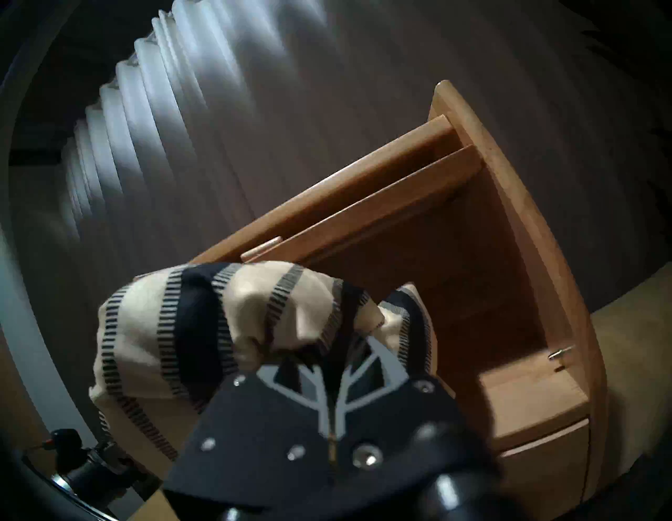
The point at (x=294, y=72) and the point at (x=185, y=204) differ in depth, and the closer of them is the point at (x=294, y=72).
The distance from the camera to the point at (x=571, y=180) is 75 centimetres.
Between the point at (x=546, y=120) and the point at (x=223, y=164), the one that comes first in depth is the point at (x=546, y=120).
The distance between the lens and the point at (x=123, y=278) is 149 centimetres.
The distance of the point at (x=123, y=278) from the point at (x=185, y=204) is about 77 centimetres.
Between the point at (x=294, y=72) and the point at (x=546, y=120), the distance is 102 centimetres.
